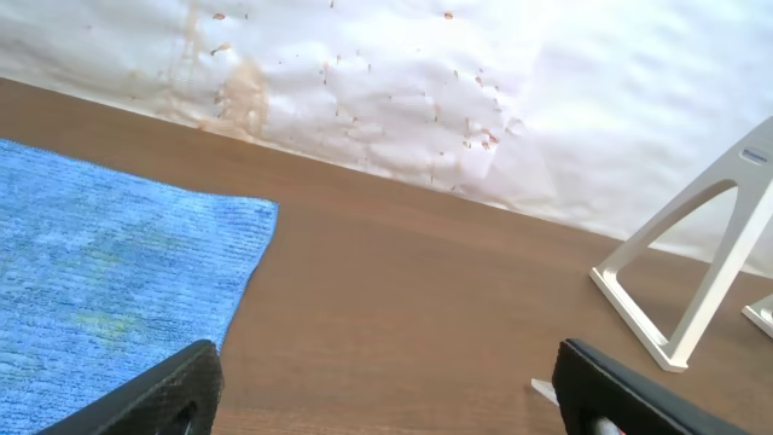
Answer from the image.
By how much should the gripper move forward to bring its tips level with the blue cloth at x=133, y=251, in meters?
Measured along the approach axis, the fingertips are short of the blue cloth at x=133, y=251 by 0.189 meters.

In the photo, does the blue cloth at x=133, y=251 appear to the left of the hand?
yes

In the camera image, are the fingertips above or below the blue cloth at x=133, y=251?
In the camera image, the fingertips are below the blue cloth at x=133, y=251.

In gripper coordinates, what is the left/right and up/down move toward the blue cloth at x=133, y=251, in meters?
To center the blue cloth at x=133, y=251 on the tool axis, the gripper moves 0.213 meters to the left and 0.092 meters down.

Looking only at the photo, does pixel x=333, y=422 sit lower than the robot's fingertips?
Yes.

